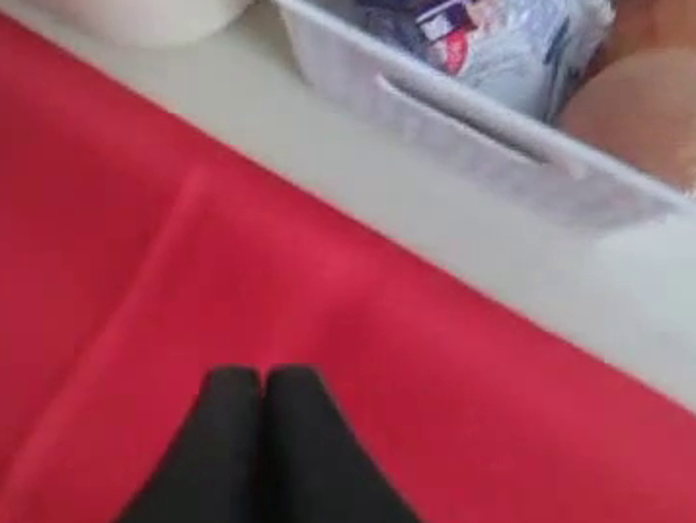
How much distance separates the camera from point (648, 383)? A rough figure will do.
0.32 meters
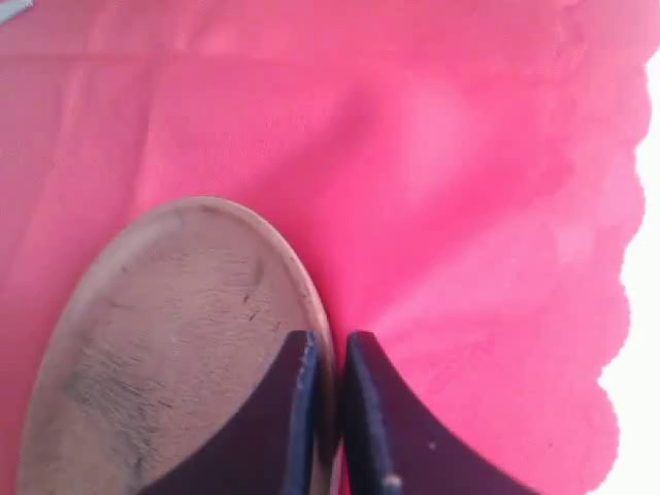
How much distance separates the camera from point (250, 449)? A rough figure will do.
0.07 meters
